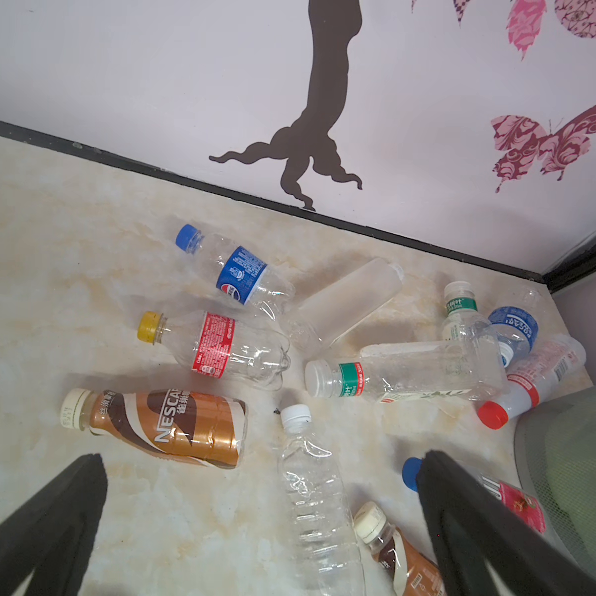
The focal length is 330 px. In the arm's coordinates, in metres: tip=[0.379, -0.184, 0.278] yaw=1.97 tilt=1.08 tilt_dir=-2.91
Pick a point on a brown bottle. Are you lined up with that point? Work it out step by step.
Brown bottle: at (189, 427)
Going straight down, the gripper lands at: (171, 509)
Error right in the picture ≈ 0.002 m
Error up in the picture ≈ 0.054 m
Picture right, in the arm's axes = (cos(yaw), sin(yaw)) = (cos(1.97), sin(1.97)) = (-0.389, 0.921)
Picture up, in the arm's axes = (-sin(yaw), cos(yaw)) = (-0.921, -0.389)
Move = error right · picture right + error up · picture up = 0.002 · (-0.389, 0.921) + 0.054 · (-0.921, -0.389) = (-0.051, -0.019) m
New position = tip + move = (0.379, -0.184) + (-0.051, -0.019) = (0.328, -0.203) m
Distance to move = √((-0.051)² + (-0.019)²) = 0.054 m
Lined up (within 0.02 m)? 0.054 ≥ 0.02, so no
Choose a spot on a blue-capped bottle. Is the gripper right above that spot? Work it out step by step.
Blue-capped bottle: at (225, 263)
Going straight down, the gripper lands at: (171, 509)
Error right in the picture ≈ 0.028 m
Error up in the picture ≈ 0.225 m
Picture right, in the arm's axes = (cos(yaw), sin(yaw)) = (cos(1.97), sin(1.97)) = (-0.389, 0.921)
Picture up, in the arm's axes = (-sin(yaw), cos(yaw)) = (-0.921, -0.389)
Move = error right · picture right + error up · picture up = 0.028 · (-0.389, 0.921) + 0.225 · (-0.921, -0.389) = (-0.218, -0.062) m
New position = tip + move = (0.379, -0.184) + (-0.218, -0.062) = (0.161, -0.246) m
Distance to move = √((-0.218)² + (-0.062)²) = 0.227 m
Lined up (within 0.02 m)? 0.227 ≥ 0.02, so no
